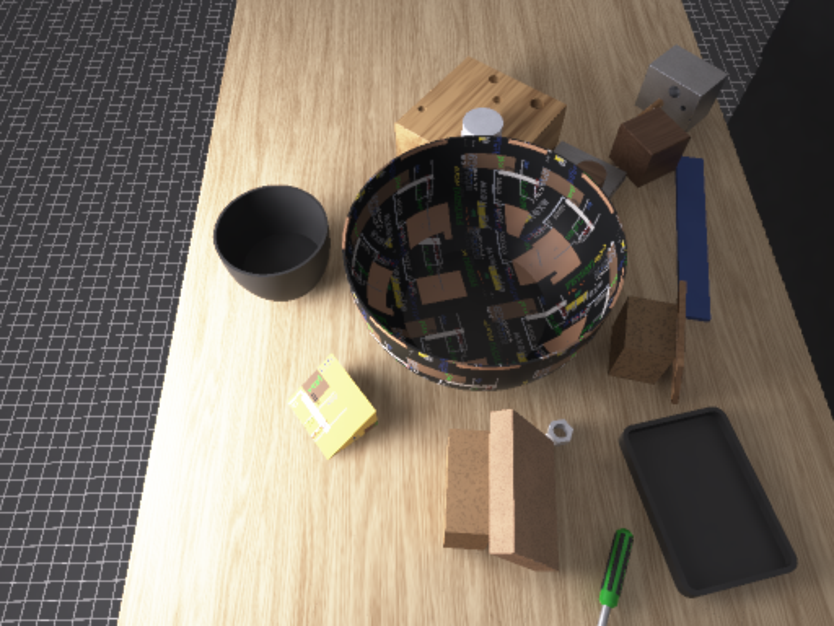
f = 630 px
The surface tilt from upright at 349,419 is 58 degrees.
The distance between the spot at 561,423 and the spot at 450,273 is 182 millimetres.
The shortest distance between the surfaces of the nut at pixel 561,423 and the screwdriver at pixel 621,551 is 78 millimetres.
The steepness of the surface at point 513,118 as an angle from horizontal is 0 degrees.
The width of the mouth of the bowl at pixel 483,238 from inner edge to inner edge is 224 millimetres.
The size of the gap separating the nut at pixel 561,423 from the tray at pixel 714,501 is 41 millimetres.
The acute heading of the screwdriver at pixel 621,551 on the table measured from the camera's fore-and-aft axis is 24 degrees.
